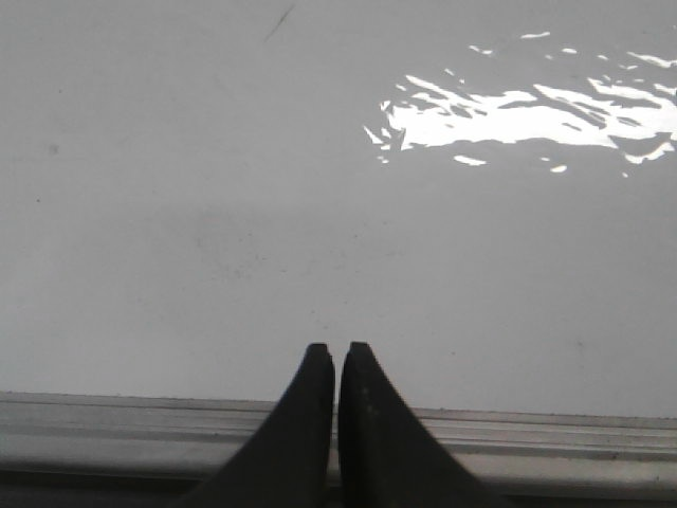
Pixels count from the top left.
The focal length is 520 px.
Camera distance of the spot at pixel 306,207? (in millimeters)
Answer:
166
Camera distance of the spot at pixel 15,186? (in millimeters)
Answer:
171
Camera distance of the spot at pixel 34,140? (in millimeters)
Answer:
174
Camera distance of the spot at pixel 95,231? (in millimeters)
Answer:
167
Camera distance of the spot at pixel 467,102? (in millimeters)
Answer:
172
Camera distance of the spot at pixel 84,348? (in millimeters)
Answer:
159
